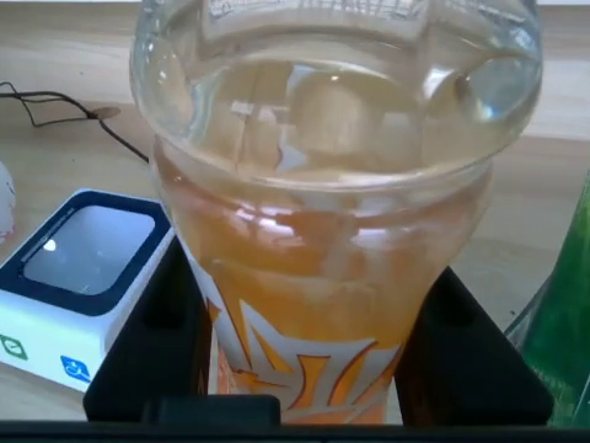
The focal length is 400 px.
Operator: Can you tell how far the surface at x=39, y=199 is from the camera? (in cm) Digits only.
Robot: 39.0
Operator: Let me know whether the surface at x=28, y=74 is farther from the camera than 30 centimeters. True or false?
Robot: true
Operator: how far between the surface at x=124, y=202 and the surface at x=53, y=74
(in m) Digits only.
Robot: 0.455
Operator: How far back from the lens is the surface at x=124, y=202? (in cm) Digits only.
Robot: 26.8
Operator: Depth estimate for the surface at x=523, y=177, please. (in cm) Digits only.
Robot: 43.1
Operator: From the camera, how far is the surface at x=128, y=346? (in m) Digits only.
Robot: 0.075
